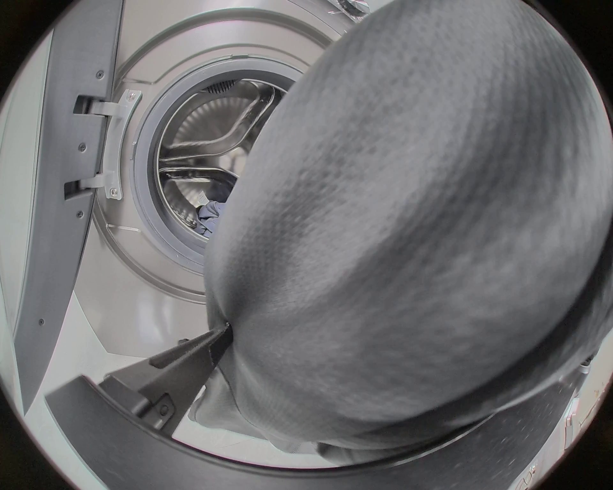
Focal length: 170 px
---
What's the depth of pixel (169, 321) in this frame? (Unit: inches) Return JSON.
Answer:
{"estimate_in": 9.3}
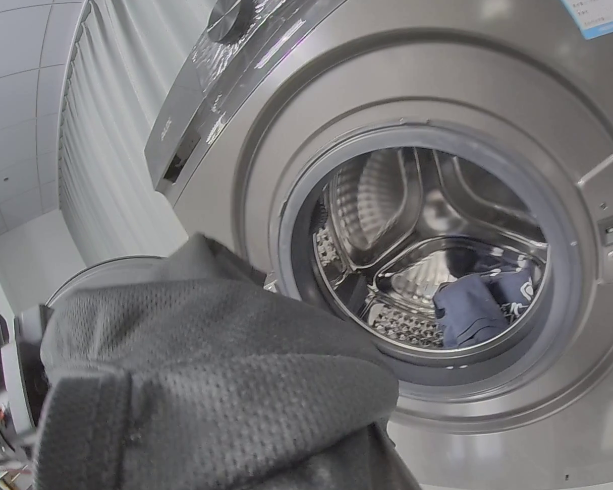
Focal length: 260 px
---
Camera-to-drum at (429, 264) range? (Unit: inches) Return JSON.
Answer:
{"estimate_in": 20.7}
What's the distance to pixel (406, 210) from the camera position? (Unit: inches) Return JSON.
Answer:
{"estimate_in": 19.2}
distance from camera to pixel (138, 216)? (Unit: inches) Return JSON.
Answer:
{"estimate_in": 62.1}
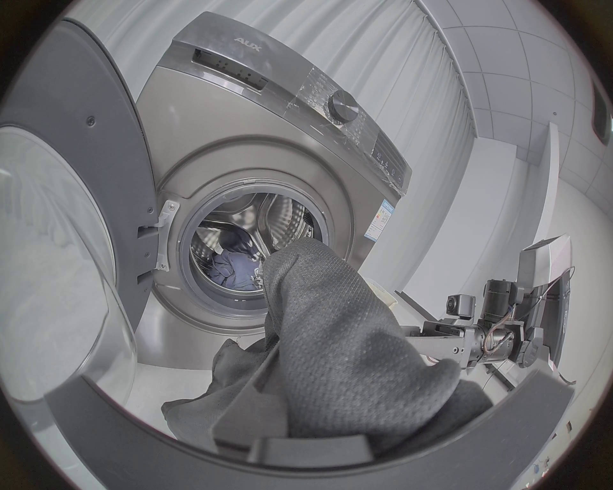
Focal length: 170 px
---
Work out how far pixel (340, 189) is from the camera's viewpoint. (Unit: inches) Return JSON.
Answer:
{"estimate_in": 13.0}
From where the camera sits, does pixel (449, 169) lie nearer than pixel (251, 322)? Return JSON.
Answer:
{"estimate": false}
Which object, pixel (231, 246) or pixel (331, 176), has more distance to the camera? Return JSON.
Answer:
{"estimate": "pixel (231, 246)"}
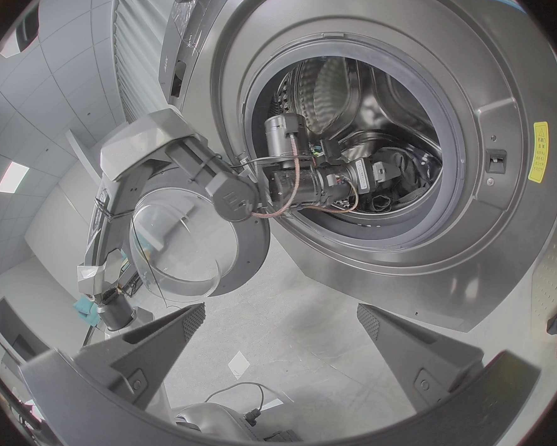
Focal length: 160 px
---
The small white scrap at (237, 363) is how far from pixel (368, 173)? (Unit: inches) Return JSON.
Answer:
{"estimate_in": 29.7}
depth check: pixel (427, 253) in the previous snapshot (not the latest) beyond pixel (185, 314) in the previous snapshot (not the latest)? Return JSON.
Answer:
{"estimate": true}
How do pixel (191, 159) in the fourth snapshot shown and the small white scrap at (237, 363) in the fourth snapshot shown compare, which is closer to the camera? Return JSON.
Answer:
{"estimate": "pixel (191, 159) in the fourth snapshot shown"}
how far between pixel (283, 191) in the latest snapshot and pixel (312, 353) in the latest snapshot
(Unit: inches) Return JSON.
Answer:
{"estimate_in": 20.4}
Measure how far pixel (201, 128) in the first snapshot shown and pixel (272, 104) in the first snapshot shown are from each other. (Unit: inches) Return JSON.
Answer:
{"estimate_in": 8.3}
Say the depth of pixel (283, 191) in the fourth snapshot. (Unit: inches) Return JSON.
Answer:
{"estimate_in": 7.9}
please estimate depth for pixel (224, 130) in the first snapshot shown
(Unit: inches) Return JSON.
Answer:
{"estimate_in": 14.0}
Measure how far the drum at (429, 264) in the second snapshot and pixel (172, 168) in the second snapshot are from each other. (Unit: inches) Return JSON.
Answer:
{"estimate_in": 20.3}
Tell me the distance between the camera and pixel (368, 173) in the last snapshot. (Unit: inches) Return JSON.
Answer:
{"estimate_in": 8.1}
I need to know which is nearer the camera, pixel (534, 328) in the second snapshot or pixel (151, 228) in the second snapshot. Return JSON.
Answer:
{"estimate": "pixel (534, 328) in the second snapshot"}
